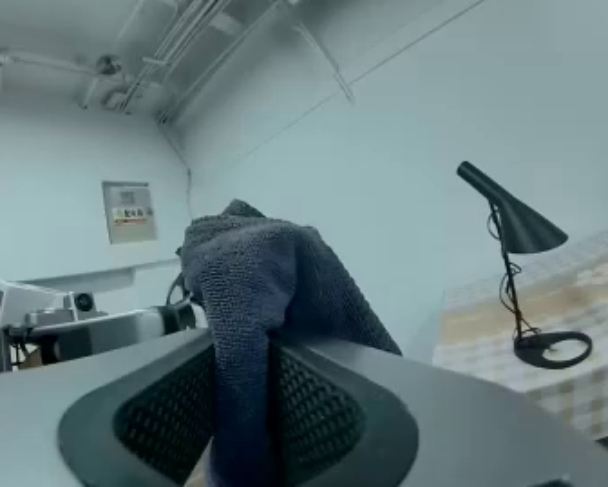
Need the farther of the surface at (x=136, y=286) and the surface at (x=431, y=73) from the camera.
Answer: the surface at (x=136, y=286)
Give me the direct distance from the surface at (x=330, y=24) to the surface at (x=431, y=73). In feet, please.
Answer: ~2.8 ft
closer one? the surface at (x=214, y=47) / the surface at (x=93, y=181)
Answer: the surface at (x=93, y=181)
From this vantage point, how far off is the surface at (x=429, y=176) (feet)?
Answer: ~5.1 ft
Say how far the surface at (x=214, y=47) is from the surface at (x=429, y=176). In feet, please.
Answer: ~7.2 ft
Estimate how far from the lens the surface at (x=351, y=31) is. In feet, please.
Answer: ~5.2 ft
Estimate the camera's range to the surface at (x=330, y=24). In feet, please.
Answer: ~5.4 ft
